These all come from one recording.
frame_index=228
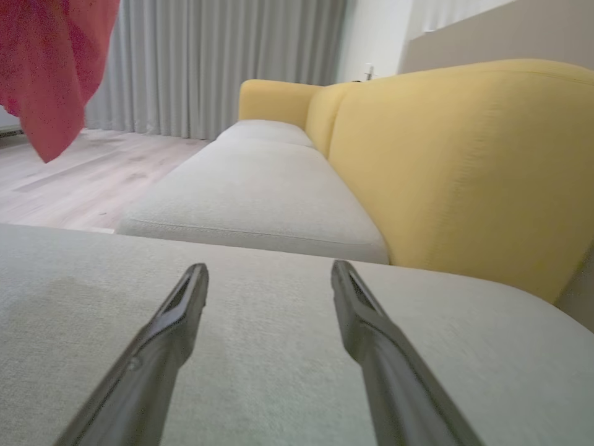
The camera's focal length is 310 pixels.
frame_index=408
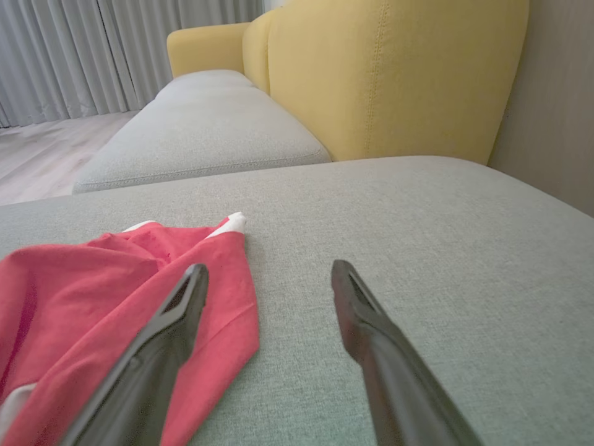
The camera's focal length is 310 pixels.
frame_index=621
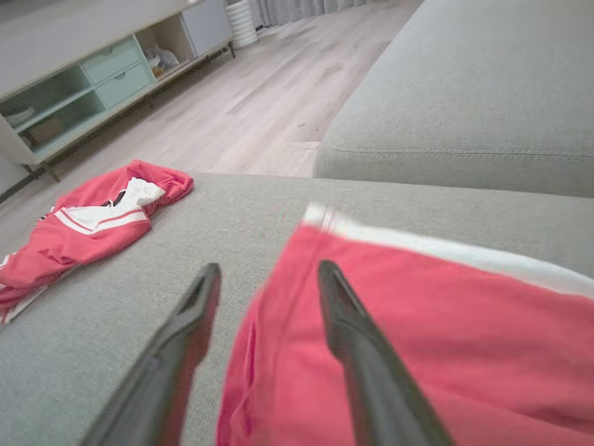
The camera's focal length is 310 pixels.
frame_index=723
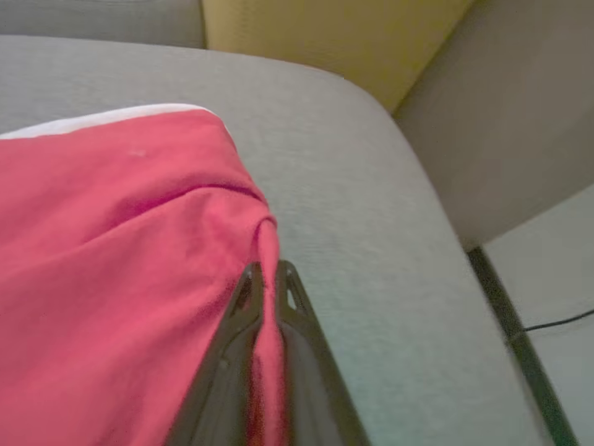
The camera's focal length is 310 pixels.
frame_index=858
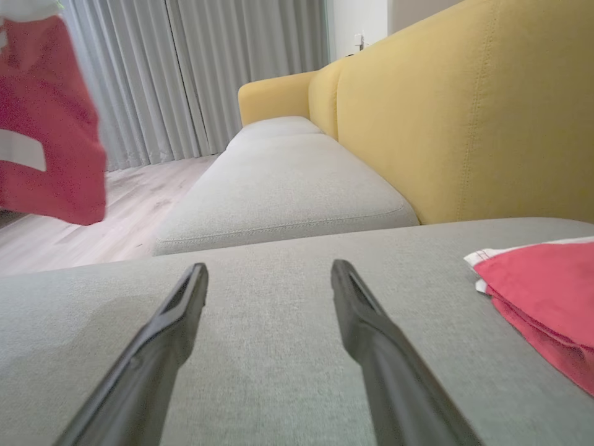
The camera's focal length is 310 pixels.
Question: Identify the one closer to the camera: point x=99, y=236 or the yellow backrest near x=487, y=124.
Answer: Depth-wise, of point x=99, y=236 and the yellow backrest near x=487, y=124, the nearer is the yellow backrest near x=487, y=124.

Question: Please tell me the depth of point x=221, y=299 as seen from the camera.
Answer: Along the camera's viewing axis, point x=221, y=299 is 30.0 cm out.

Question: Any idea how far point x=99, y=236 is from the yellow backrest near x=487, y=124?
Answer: In the real scene, point x=99, y=236 and the yellow backrest near x=487, y=124 are separated by 179.3 cm, point to point.

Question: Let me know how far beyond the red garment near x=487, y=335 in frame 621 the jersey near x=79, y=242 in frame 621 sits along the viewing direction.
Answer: Taking the red garment near x=487, y=335 in frame 621 as the reference, the jersey near x=79, y=242 in frame 621 is farther away by 15.2 cm.

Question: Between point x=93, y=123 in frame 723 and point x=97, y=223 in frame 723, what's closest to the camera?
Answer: Of point x=93, y=123 in frame 723 and point x=97, y=223 in frame 723, nearest the camera position is point x=97, y=223 in frame 723.

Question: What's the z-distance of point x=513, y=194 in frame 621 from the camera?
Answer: In camera coordinates, point x=513, y=194 in frame 621 has a depth of 28.8 cm.

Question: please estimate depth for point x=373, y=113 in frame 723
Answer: The estimated depth of point x=373, y=113 in frame 723 from the camera is 32.5 cm.

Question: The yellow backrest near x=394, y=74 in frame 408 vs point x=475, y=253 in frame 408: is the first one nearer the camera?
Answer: No.

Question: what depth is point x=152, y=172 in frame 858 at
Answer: Point x=152, y=172 in frame 858 sits 317.2 cm from the camera.

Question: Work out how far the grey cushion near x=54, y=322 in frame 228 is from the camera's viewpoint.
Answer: The camera sees the grey cushion near x=54, y=322 in frame 228 at a depth of 22.6 cm.

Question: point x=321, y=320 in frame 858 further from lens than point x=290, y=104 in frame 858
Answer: No.

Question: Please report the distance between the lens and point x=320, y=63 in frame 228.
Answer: Point x=320, y=63 in frame 228 appears at a camera distance of 348.3 cm.

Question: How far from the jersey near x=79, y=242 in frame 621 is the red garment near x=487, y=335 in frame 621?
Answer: The jersey near x=79, y=242 in frame 621 lies at a distance from the red garment near x=487, y=335 in frame 621 of about 39.8 cm.

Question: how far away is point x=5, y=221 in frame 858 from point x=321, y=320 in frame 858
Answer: The Euclidean distance from point x=321, y=320 in frame 858 to point x=5, y=221 in frame 858 measures 298.8 cm.

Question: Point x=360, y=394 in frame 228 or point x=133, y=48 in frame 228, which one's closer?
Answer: From the camera's viewpoint, the closer of point x=133, y=48 in frame 228 and point x=360, y=394 in frame 228 is point x=360, y=394 in frame 228.

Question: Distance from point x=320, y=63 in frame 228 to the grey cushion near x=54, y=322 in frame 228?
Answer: The segment joining the grey cushion near x=54, y=322 in frame 228 and point x=320, y=63 in frame 228 has a length of 375.2 cm.

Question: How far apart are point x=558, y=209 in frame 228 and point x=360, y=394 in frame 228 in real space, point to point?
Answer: The estimated distance from point x=360, y=394 in frame 228 to point x=558, y=209 in frame 228 is 51.1 cm.

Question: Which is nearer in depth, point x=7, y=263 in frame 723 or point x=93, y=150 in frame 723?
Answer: Point x=7, y=263 in frame 723 and point x=93, y=150 in frame 723 differ in depth, and the closer of them is point x=7, y=263 in frame 723.

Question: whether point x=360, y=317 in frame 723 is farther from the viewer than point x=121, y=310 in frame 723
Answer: Yes.

